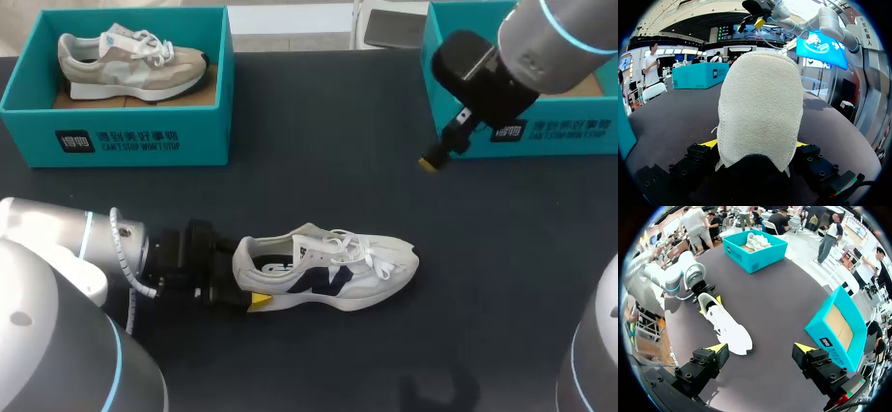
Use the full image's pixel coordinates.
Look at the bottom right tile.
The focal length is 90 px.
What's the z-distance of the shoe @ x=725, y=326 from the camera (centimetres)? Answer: 28.8 cm
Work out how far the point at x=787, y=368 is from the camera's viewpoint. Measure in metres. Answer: 0.312 m
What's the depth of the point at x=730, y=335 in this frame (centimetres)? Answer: 28.5 cm
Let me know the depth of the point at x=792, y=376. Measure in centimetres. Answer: 29.7 cm
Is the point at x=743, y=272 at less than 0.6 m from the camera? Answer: yes
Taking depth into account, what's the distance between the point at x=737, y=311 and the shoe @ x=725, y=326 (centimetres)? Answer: 12.1 cm
